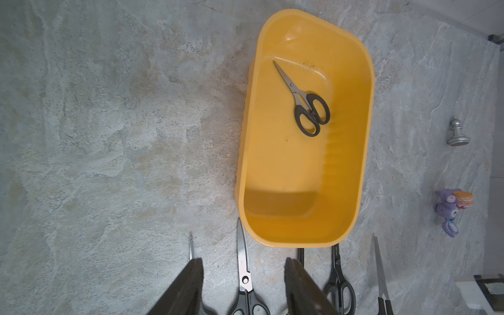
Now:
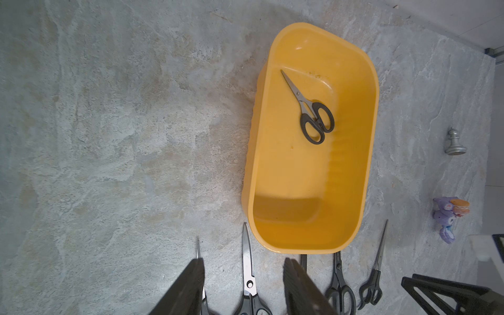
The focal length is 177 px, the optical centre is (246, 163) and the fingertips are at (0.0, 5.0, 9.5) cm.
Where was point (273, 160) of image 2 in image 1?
[267, 154]
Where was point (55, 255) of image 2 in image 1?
[46, 252]
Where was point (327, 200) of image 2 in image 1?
[323, 193]
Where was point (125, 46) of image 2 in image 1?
[111, 40]
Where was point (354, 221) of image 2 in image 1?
[350, 215]
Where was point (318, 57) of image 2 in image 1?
[310, 45]
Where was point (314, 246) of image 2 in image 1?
[310, 240]
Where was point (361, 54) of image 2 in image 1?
[356, 42]
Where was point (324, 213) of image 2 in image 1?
[321, 207]
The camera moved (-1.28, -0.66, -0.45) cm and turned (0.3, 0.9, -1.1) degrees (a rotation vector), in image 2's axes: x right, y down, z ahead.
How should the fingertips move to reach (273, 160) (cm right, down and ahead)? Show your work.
Same point in image 1: (267, 154)
Lens distortion: small
With the camera's turn undone = (267, 154) rotated by (-0.3, -0.9, 1.1) degrees = (264, 155)
Disparity in x = 264 - 273 = -9 px, too small to triangulate
Depth ≈ 25.7 cm
Right of the camera = (x - centre x) · depth / focal length = (273 - 246) · 25.7 / 177 = 3.9 cm
Down from the camera = (y - centre y) · depth / focal length = (160 - 163) · 25.7 / 177 = -0.4 cm
Offset = (right, down, depth) - fingertips = (3.9, -0.4, 25.7) - (0.0, 5.0, 9.5) = (3.9, -5.4, 16.2) cm
Between the fingers? no
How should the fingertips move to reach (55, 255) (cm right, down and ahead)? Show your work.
Same point in image 1: (46, 252)
Lens distortion: small
With the camera's turn undone = (46, 252) rotated by (-0.3, -0.9, 1.1) degrees = (37, 251)
Disparity in x = 37 - 55 = -18 px
Pixels from centre = 37 - 246 = -209 px
Depth = (focal length · move right - pixels from centre · move ahead) / disparity = (177 · (-1.28) - (-209) · (-0.45)) / (-18) = (-226.56 - 94.05) / (-18) = -320.61 / (-18) = 17.8 cm
Right of the camera ≈ -19.4 cm
Down from the camera ≈ 8.7 cm
Offset = (right, down, depth) - fingertips = (-19.4, 8.7, 17.8) - (0.0, 5.0, 9.5) = (-19.4, 3.7, 8.3) cm
Between the fingers? no
